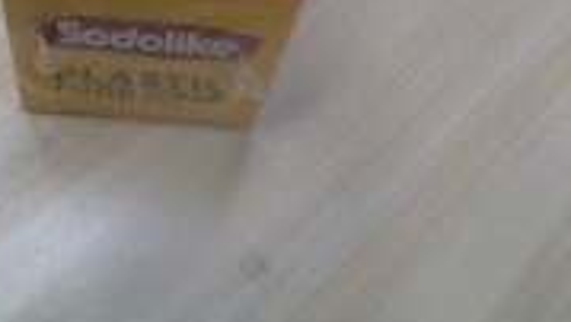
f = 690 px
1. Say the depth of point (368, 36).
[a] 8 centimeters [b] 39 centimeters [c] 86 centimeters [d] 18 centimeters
d
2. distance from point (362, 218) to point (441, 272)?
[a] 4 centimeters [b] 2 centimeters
b
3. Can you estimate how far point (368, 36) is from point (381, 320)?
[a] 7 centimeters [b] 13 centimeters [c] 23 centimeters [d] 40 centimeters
a
